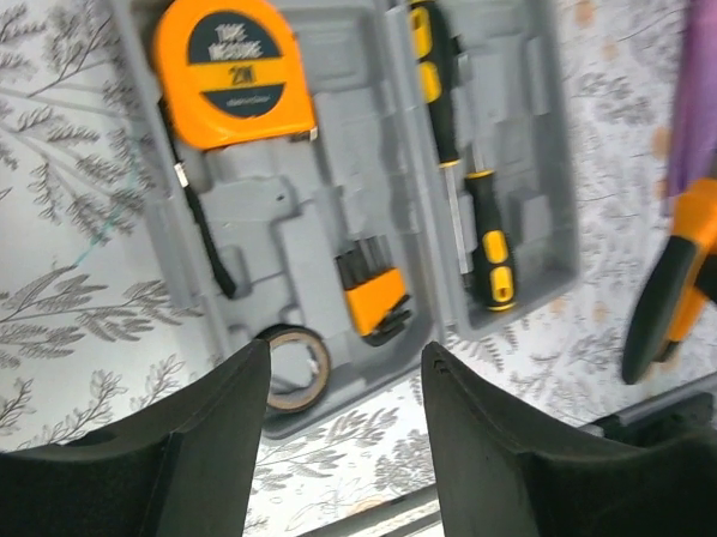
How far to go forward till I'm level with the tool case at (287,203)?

0.087 metres

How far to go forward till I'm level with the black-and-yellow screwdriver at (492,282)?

0.101 metres

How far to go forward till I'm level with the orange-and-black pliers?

0.067 metres

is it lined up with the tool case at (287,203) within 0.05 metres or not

yep

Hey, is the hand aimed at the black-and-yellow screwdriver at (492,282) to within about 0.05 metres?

nope

